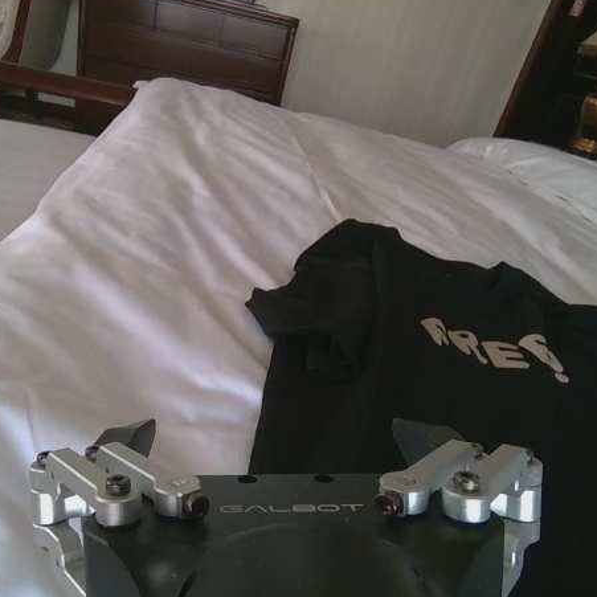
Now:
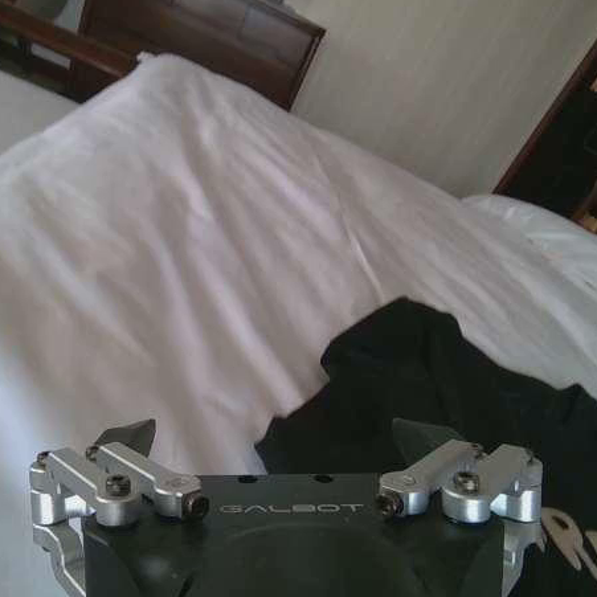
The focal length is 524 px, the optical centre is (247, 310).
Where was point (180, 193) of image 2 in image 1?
[185, 182]
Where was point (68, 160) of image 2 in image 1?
[101, 175]
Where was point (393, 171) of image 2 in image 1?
[371, 135]
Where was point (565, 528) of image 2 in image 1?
[466, 338]
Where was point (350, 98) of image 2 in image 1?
[336, 77]
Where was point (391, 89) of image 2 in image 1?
[373, 59]
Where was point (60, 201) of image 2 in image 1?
[104, 200]
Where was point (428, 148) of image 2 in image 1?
[421, 108]
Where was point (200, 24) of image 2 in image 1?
[183, 40]
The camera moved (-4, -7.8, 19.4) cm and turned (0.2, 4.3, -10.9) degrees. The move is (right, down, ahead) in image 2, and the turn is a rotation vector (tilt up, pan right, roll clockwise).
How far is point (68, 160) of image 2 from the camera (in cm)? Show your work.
Match in image 1: (101, 175)
Lens distortion: small
Without the rotation = (101, 175) rotated by (-0.2, -4.3, 10.9) degrees = (87, 144)
Parallax in x = 87 - 68 = 19 px
Pixels from centre = 87 - 247 = -160 px
Depth = (focal length × move right - pixels from centre × move ahead) / parallax = (524 × (-4) - (-160) × 19.4) / 19 = (-2096 - (-3104)) / 19 = 1008 / 19 = 53.1 cm
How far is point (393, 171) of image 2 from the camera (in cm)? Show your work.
Match in image 1: (371, 135)
Lens distortion: small
Without the rotation = (371, 135) rotated by (-0.2, -4.3, 10.9) degrees = (360, 162)
Parallax in x = 360 - 393 = -33 px
Pixels from centre = 360 - 247 = 113 px
Depth = (focal length × move right - pixels from centre × move ahead) / parallax = (524 × (-4) - 113 × 19.4) / (-33) = (-2096 - 2192.2) / (-33) = -4288.2 / (-33) = 129.9 cm
